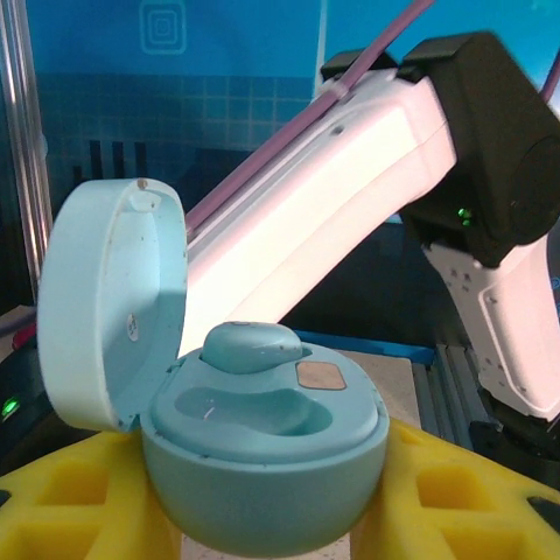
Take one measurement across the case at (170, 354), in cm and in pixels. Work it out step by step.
Physical span ~ 6.2 cm
Edges: (50, 240), (351, 526)
Apparent span = sqrt((351 - 50)**2 + (526 - 240)**2) = 415 px
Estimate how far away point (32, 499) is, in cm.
6.1
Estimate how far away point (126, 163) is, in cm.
77.9
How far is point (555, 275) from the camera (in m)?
0.679
